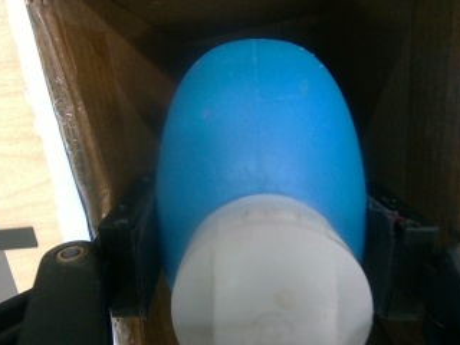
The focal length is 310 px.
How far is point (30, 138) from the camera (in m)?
0.270
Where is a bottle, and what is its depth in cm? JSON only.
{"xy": [260, 183], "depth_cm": 7.3}
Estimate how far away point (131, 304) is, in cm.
7.5
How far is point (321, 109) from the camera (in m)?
0.080
